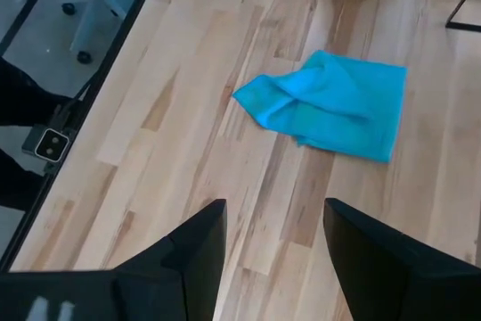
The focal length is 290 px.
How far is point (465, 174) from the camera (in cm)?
37.6
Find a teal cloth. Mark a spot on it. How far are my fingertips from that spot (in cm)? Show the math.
Where the fingertips would meet: at (279, 210), depth ≈ 10.9 cm
Teal cloth: at (331, 103), depth ≈ 40.8 cm
Forward = object depth - fingertip depth = 40.8 - 10.9 = 29.9 cm
Right of the fingertips ≈ 10.3 cm
Down from the fingertips ≈ -9.9 cm
Straight-line distance = √(forward² + right² + down²) = √(29.9² + 10.3² + (-9.9)²) = 33.1 cm
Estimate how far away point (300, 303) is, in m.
0.358
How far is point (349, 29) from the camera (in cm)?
46.6
